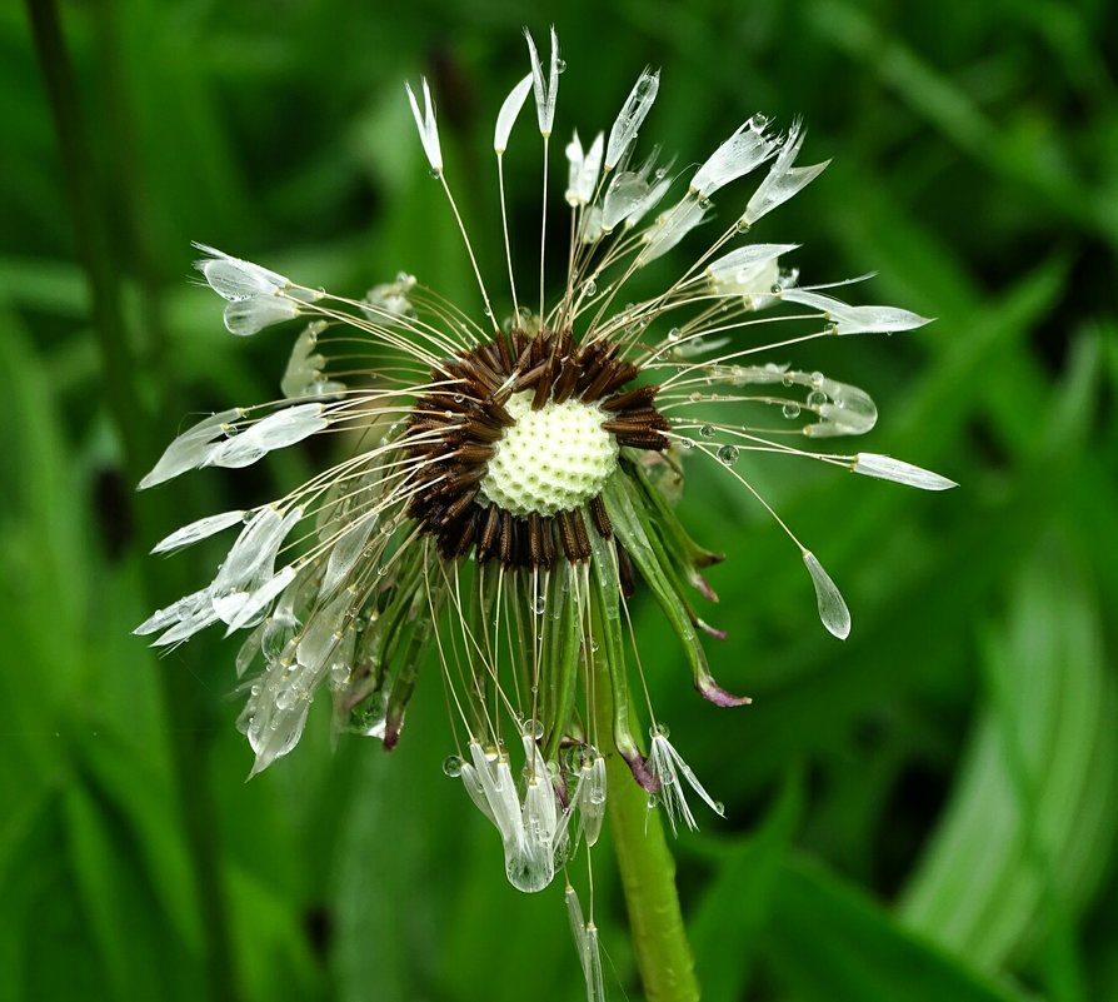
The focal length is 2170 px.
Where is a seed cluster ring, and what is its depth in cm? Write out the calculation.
Position in the image: (488, 418)
Endpoints: (433, 533), (608, 343)
Apparent size = sqrt((608 - 433)^2 + (533 - 343)^2) = 258 px
Physical size: about 1.1 cm
Distance from the camera = focal length * physical size / apparent size = 2170 * 1.1 / 258 = 9.3 cm
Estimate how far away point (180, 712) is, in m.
0.119
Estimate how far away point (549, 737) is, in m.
0.087
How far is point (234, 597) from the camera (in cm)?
8.9
